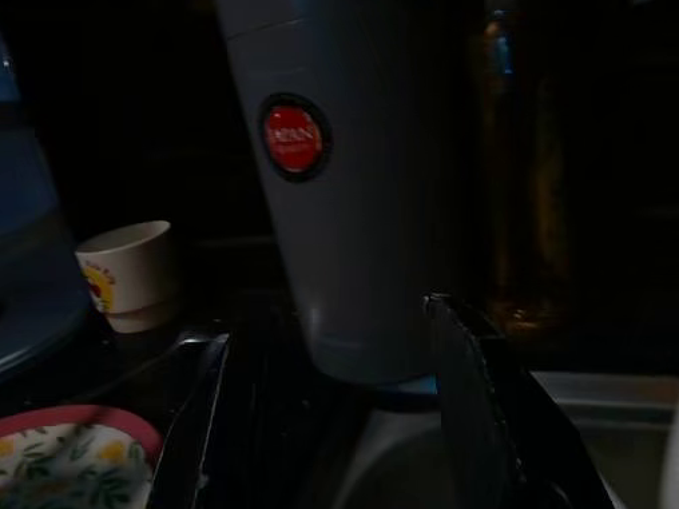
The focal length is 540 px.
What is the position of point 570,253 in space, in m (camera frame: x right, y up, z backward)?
(0.149, 0.002, -0.350)

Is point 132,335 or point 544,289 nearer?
point 544,289

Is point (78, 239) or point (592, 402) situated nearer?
point (592, 402)

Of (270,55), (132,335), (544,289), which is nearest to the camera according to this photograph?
(270,55)

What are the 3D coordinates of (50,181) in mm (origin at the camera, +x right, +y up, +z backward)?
(-272, 69, -477)

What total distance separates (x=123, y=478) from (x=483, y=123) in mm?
277

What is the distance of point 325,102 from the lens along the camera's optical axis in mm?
269

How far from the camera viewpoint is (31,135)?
456 millimetres

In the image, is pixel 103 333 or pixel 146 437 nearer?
pixel 146 437

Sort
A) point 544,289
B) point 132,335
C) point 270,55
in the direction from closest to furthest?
point 270,55 → point 544,289 → point 132,335

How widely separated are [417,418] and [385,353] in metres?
0.04

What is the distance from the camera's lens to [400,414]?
32.7 centimetres

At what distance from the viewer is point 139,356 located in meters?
0.41

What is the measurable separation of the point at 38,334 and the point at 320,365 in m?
0.26

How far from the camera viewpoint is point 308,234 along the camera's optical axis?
0.30 metres

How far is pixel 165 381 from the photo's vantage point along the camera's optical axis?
0.37 m

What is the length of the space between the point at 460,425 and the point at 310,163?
0.21 meters

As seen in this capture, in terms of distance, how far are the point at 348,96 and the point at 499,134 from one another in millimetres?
99

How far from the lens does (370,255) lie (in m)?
0.30

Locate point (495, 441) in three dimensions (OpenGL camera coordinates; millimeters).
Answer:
(21, -25, -74)

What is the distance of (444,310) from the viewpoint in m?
0.10

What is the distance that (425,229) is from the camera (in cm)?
30.3
